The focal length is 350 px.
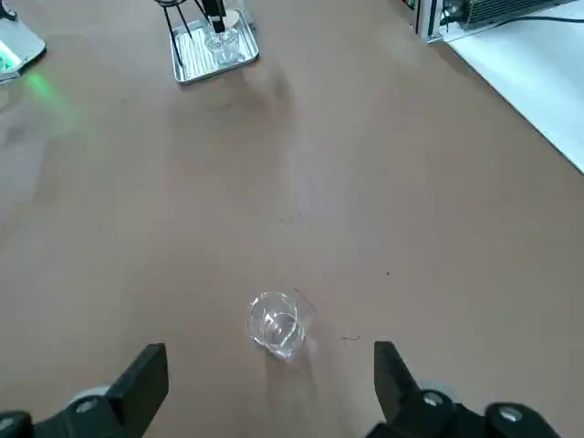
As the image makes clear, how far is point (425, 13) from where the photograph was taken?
0.68 m

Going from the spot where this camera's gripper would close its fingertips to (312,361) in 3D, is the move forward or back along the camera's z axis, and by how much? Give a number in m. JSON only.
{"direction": "forward", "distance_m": 0.261}

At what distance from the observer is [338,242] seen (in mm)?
499

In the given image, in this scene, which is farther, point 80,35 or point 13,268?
point 80,35

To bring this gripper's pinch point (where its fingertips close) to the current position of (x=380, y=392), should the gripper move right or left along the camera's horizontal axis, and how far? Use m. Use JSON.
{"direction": "right", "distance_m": 0.040}

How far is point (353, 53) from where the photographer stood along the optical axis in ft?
2.42

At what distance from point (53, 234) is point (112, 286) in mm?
187

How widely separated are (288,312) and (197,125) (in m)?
0.44

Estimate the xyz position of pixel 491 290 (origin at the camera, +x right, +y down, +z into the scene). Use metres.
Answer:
(0.238, 0.084, 0.421)

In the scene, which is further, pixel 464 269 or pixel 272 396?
pixel 464 269

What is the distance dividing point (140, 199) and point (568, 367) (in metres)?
0.64

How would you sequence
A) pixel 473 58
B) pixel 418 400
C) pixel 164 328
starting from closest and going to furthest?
pixel 418 400 → pixel 164 328 → pixel 473 58

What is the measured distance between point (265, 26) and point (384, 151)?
1.704ft

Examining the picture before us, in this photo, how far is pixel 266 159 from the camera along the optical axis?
2.019 feet

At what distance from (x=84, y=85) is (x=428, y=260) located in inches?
35.63

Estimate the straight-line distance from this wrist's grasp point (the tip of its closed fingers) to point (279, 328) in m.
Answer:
0.30

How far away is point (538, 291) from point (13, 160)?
0.98m

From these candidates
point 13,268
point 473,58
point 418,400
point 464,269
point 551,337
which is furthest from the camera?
point 473,58

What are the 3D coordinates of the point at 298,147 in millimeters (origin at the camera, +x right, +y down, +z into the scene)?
(10, -128, 616)

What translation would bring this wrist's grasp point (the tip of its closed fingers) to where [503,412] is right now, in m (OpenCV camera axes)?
(0.062, -0.006, -0.067)

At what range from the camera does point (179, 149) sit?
2.209 ft

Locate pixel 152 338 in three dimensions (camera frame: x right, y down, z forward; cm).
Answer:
(-18.7, 15.8, 46.9)

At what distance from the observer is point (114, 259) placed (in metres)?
0.56

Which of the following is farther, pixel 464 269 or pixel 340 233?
pixel 340 233

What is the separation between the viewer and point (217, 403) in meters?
0.41

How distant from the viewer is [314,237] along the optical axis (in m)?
0.51

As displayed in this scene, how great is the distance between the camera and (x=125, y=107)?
790 millimetres
